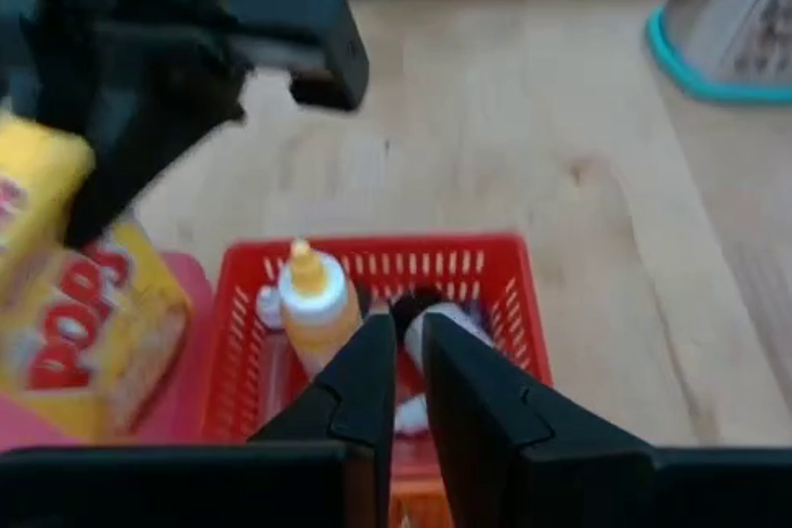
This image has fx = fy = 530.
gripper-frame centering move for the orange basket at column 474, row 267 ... Right 5 cm; down 5 cm.
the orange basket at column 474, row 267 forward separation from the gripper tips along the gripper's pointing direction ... 16 cm.
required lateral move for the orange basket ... Right.
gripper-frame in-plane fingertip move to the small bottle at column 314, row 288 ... Left 3 cm; down 3 cm.
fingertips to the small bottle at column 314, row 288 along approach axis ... 9 cm.
